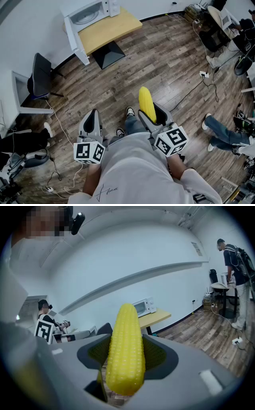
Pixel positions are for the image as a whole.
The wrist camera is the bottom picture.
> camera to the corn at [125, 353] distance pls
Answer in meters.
It's about 0.066 meters away.
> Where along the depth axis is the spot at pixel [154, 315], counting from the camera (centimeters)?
Depth: 83.2 centimeters.
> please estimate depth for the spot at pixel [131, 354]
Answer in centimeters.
6.5 centimeters, roughly.
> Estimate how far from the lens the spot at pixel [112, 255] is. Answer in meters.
The spot at pixel [112, 255] sits about 1.003 meters away.
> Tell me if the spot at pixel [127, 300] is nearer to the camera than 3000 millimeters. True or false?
True
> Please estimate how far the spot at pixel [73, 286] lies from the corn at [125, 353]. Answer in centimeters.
I'd say 178.3 centimeters.
